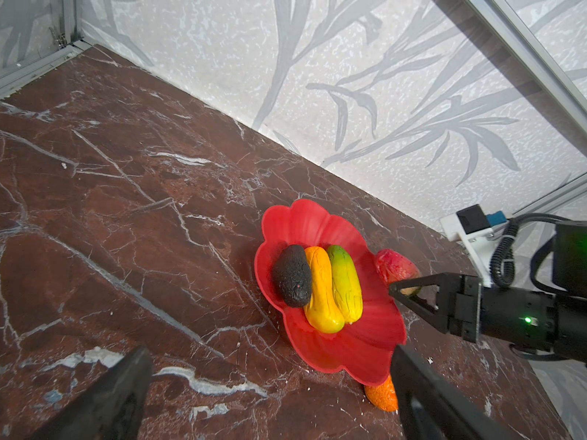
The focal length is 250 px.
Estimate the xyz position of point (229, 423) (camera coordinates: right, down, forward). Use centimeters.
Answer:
(-6.1, 18.1, 23.0)

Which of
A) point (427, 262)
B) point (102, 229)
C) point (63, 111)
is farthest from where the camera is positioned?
point (427, 262)

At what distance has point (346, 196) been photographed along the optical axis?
2.057ft

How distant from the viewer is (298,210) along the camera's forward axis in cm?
40.8

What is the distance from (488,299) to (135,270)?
393 mm

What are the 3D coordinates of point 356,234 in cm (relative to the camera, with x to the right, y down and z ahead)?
(11.0, 2.4, 45.7)

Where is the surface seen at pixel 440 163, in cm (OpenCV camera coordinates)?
(38.4, -14.0, 69.7)

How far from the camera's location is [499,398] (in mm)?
507

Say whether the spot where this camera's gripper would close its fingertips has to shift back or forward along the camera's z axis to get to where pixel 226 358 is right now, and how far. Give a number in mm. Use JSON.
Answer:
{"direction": "forward", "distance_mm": 166}

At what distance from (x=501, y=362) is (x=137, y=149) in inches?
32.38

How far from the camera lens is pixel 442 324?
1.016ft

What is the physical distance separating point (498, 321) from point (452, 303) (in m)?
0.042

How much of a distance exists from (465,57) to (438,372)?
0.561 meters

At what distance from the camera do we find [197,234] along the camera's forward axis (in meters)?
0.323

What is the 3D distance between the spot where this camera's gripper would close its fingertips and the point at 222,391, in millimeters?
194

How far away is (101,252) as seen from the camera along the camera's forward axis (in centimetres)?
24.4

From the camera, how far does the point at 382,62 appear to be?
0.523m

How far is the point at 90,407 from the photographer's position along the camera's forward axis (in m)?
0.061

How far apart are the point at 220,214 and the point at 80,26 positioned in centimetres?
45.0

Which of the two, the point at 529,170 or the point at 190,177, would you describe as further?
the point at 529,170

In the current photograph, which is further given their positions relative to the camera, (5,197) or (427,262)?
(427,262)

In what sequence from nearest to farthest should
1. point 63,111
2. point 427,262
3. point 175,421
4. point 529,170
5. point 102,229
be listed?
point 175,421 → point 102,229 → point 63,111 → point 427,262 → point 529,170

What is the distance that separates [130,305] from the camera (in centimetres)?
23.4

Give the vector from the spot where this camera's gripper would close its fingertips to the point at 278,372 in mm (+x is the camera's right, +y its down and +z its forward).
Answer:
(-9, 114, 191)

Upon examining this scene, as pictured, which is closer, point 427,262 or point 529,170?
point 427,262

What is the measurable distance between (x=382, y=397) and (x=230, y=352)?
0.643 ft

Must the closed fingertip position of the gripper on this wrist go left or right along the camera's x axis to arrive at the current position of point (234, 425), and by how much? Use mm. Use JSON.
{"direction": "left", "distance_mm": 47}
